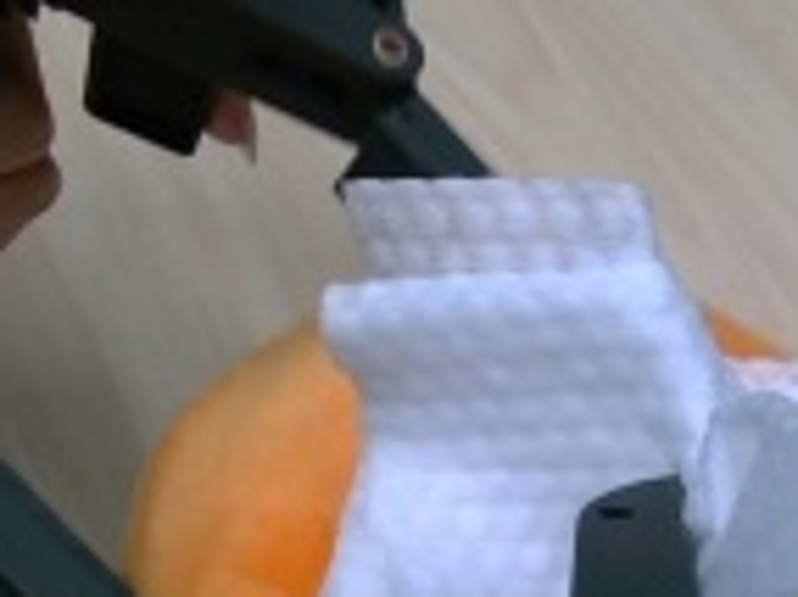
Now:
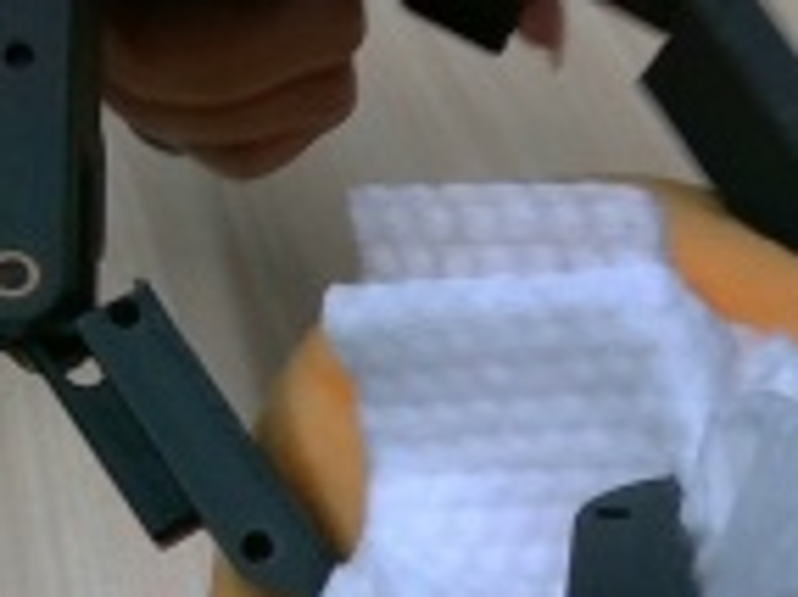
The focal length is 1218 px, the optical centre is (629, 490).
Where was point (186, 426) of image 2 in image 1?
moved
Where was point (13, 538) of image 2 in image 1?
out of view
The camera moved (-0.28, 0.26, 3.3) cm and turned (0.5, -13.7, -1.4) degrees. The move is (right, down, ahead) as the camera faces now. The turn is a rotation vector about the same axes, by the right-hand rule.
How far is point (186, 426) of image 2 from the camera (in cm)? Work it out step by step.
Match in image 1: it moved, so can't triangulate
Depth ≈ 12.6 cm
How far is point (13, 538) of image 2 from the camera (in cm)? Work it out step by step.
Match in image 1: out of view, so can't triangulate
Depth ≈ 23.5 cm
